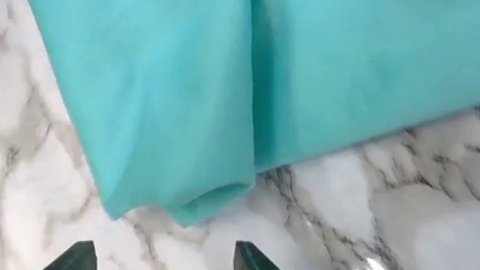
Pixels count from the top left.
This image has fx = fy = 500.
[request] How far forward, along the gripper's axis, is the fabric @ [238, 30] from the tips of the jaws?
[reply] 59 millimeters
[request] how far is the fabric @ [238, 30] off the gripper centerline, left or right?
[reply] right by 24 millimeters
